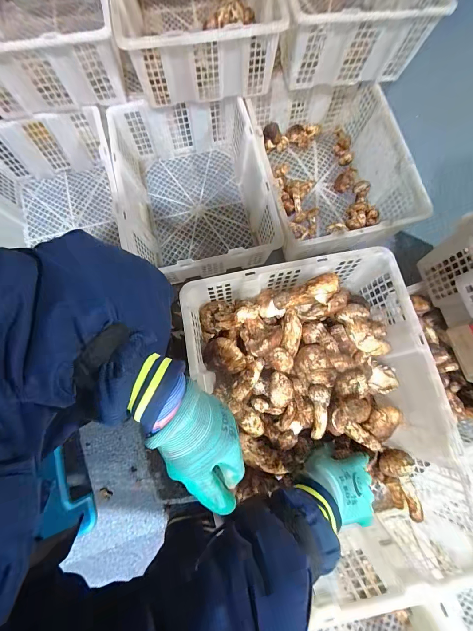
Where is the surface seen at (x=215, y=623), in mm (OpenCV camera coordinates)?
(-16, 240, 221)

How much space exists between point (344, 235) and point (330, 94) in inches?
18.12

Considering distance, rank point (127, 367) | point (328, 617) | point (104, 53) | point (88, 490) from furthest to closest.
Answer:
1. point (88, 490)
2. point (104, 53)
3. point (328, 617)
4. point (127, 367)

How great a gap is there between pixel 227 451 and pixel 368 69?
2.919 ft

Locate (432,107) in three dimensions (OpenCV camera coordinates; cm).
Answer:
(62.1, -65.7, 89.9)

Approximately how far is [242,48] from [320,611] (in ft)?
3.16

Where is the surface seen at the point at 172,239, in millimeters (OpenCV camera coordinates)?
(-180, -214, 805)

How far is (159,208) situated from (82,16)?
0.50 m

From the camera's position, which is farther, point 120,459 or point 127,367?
point 120,459

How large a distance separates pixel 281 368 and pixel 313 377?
0.06 meters

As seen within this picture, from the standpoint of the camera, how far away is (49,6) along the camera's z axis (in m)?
0.74

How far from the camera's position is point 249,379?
1.500 feet

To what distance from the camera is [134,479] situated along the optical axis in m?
0.68

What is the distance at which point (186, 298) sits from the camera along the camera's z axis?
0.44 metres

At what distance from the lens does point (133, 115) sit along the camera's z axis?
0.73m

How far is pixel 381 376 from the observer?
494 mm

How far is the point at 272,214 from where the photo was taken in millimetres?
694

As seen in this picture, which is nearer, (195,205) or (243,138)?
(243,138)

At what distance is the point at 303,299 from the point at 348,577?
0.41 meters

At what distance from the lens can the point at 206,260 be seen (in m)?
0.64

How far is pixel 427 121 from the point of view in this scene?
92.3cm

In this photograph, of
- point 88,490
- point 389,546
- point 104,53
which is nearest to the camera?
point 389,546

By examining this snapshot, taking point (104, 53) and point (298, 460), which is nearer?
point (298, 460)
